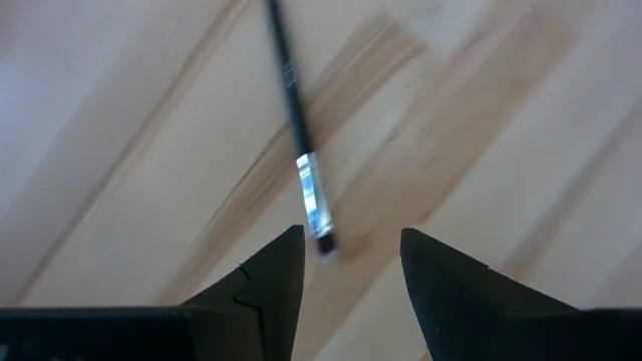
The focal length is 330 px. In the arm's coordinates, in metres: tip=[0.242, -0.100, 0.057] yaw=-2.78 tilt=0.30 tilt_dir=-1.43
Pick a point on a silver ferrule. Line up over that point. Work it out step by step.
Silver ferrule: pixel (317, 210)
Where the gripper would land: (337, 215)
Error right in the image ≈ -0.010 m
Error up in the image ≈ 0.003 m
Image right, in the arm's axes = (cos(yaw), sin(yaw)) = (cos(-2.78), sin(-2.78)) = (-0.935, -0.354)
Image up, in the arm's axes = (-sin(yaw), cos(yaw)) = (0.354, -0.935)
Move = error right · image right + error up · image up = -0.010 · (-0.935, -0.354) + 0.003 · (0.354, -0.935) = (0.010, 0.001) m
Goal = tip + move = (0.242, -0.100) + (0.010, 0.001) = (0.252, -0.099) m
Distance to move = √(0.010² + 0.001²) = 0.010 m
Lined up before the move (within 0.02 m)? 0.010 < 0.02, so yes
